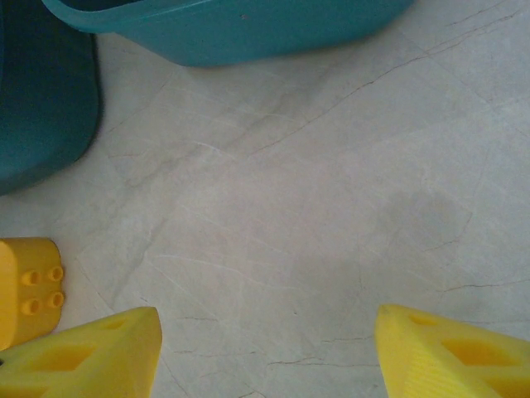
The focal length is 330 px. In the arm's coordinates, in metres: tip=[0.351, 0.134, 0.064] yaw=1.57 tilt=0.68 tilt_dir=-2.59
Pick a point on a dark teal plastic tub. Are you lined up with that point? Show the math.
Dark teal plastic tub: pixel (192, 32)
Going straight down, the gripper lands at: (313, 293)
Gap right in the picture ≈ -0.028 m
Gap up in the picture ≈ 0.098 m
Picture right, in the arm's axes = (cos(yaw), sin(yaw)) = (cos(1.57), sin(1.57)) = (0.001, 1.000)
Picture up, in the arm's axes = (-sin(yaw), cos(yaw)) = (-1.000, 0.001)
Move = gap right × picture right + gap up × picture up = -0.028 × (0.001, 1.000) + 0.098 × (-1.000, 0.001) = (-0.098, -0.028) m
Goal = tip + move = (0.351, 0.134) + (-0.098, -0.028) = (0.253, 0.106) m
Length of the move = √((-0.098)² + (-0.028)²) = 0.102 m
Lined up (within 0.02 m)? 0.102 ≥ 0.02, so no
